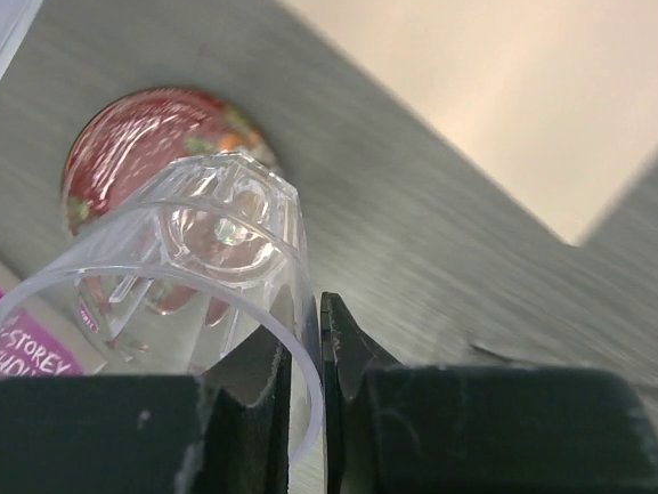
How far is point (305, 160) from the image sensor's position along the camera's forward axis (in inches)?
13.12

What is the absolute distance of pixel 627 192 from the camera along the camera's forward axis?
0.343 m

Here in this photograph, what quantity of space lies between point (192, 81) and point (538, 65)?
0.829 ft

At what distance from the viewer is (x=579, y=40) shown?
12.64 inches

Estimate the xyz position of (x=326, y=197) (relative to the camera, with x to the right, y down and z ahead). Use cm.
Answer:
(-0.2, -3.7, 33.7)

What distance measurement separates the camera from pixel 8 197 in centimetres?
32.9

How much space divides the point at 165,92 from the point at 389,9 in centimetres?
16.9

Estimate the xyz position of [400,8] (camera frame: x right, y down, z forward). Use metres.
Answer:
(0.051, -0.171, 0.319)

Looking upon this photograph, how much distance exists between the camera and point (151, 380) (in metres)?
0.034

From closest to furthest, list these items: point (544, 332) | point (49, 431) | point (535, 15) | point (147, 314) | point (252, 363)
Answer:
1. point (49, 431)
2. point (252, 363)
3. point (147, 314)
4. point (535, 15)
5. point (544, 332)

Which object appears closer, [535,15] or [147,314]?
[147,314]

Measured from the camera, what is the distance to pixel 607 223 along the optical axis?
1.133 ft

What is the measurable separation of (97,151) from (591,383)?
1.129ft

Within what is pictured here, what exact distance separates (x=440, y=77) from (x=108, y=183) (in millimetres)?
253

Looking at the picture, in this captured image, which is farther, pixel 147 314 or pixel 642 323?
pixel 642 323

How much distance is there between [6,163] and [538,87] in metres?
0.398

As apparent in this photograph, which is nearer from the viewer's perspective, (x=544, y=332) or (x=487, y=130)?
(x=487, y=130)

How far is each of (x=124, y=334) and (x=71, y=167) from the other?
225mm

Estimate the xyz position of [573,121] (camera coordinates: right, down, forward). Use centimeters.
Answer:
(18.0, -9.3, 33.0)

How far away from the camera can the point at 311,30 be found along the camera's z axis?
1.058 feet

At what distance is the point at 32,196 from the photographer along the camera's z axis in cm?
33.0

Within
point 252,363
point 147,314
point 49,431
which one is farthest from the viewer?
point 147,314

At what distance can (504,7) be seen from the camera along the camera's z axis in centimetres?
31.8
